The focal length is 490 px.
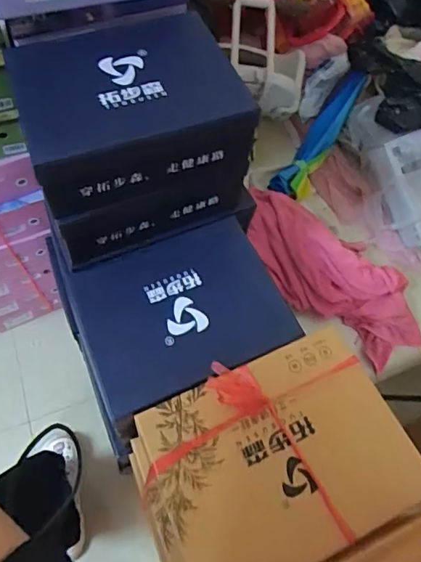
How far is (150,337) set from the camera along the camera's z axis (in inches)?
27.85

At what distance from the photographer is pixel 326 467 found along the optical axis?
25.40 inches

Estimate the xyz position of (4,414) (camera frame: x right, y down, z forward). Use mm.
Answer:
(-566, 361, 1365)

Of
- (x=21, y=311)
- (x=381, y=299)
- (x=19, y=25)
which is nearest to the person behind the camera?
(x=19, y=25)

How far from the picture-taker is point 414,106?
1049 millimetres

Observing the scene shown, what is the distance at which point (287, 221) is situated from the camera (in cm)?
104.3

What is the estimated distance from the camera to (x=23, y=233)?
3.422 ft

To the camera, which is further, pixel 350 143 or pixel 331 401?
pixel 350 143

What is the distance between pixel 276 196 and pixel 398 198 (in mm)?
263

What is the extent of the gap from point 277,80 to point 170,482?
0.890m

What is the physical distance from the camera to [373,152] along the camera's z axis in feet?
3.581

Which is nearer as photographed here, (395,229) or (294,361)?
(294,361)

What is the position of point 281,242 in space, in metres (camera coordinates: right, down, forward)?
(0.147, -0.083, 1.022)

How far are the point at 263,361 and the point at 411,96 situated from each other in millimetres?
717

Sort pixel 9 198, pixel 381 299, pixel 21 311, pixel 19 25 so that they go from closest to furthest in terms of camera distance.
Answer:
pixel 19 25
pixel 9 198
pixel 381 299
pixel 21 311

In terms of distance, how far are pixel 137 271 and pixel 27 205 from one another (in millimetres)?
380

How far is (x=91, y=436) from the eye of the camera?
1.329 metres

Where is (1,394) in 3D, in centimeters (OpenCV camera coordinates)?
(-58.8, 31.4, 138.6)

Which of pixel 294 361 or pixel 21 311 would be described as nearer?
pixel 294 361

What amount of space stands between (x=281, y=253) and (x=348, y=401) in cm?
40.1

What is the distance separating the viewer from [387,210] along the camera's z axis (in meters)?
1.108

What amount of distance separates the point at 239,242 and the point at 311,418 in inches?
10.89

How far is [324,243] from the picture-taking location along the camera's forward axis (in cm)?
99.2
